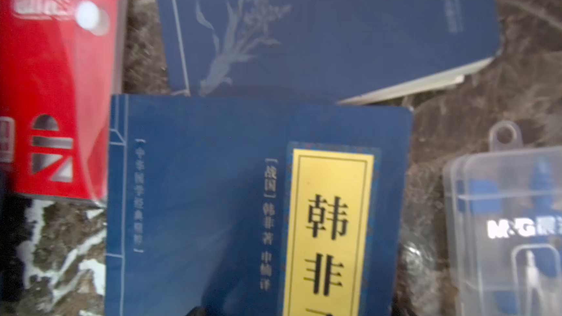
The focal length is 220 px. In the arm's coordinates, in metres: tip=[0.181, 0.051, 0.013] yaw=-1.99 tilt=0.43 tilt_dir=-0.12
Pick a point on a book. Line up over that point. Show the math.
Book: at (248, 235)
Spot straight below the gripper: (298, 300)
Gap right in the image ≈ -0.019 m
Gap up in the image ≈ 0.029 m
Image right, in the arm's axes = (cos(yaw), sin(yaw)) = (cos(-1.99), sin(-1.99)) = (-0.407, -0.913)
Image up, in the arm's axes = (-sin(yaw), cos(yaw)) = (0.913, -0.407)
Move = gap right × image right + gap up × image up = -0.019 × (-0.407, -0.913) + 0.029 × (0.913, -0.407) = (0.034, 0.006) m
New position = tip + move = (0.181, 0.051) + (0.034, 0.006) = (0.215, 0.057) m
Distance to move = √(0.034² + 0.006²) = 0.035 m
Lined up before the move (within 0.02 m)? 0.035 ≥ 0.02, so no
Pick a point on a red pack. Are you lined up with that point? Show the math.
Red pack: at (58, 20)
Spot straight below the gripper: (298, 300)
Gap right in the image ≈ -0.126 m
Gap up in the image ≈ 0.122 m
Image right, in the arm's axes = (cos(yaw), sin(yaw)) = (cos(-1.99), sin(-1.99)) = (-0.407, -0.913)
Image up, in the arm's axes = (-sin(yaw), cos(yaw)) = (0.913, -0.407)
Move = gap right × image right + gap up × image up = -0.126 × (-0.407, -0.913) + 0.122 × (0.913, -0.407) = (0.163, 0.065) m
New position = tip + move = (0.181, 0.051) + (0.163, 0.065) = (0.344, 0.116) m
Distance to move = √(0.163² + 0.065²) = 0.175 m
Lined up (within 0.02 m)? 0.175 ≥ 0.02, so no
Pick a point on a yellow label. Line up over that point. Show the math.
Yellow label: at (330, 177)
Spot straight below the gripper: (298, 300)
Gap right in the image ≈ 0.013 m
Gap up in the image ≈ 0.050 m
Image right, in the arm's axes = (cos(yaw), sin(yaw)) = (cos(-1.99), sin(-1.99)) = (-0.407, -0.913)
Image up, in the arm's axes = (-sin(yaw), cos(yaw)) = (0.913, -0.407)
Move = gap right × image right + gap up × image up = 0.013 × (-0.407, -0.913) + 0.050 × (0.913, -0.407) = (0.040, -0.032) m
New position = tip + move = (0.181, 0.051) + (0.040, -0.032) = (0.221, 0.019) m
Distance to move = √(0.040² + (-0.032)²) = 0.051 m
Lined up before the move (within 0.02 m)? 0.051 ≥ 0.02, so no
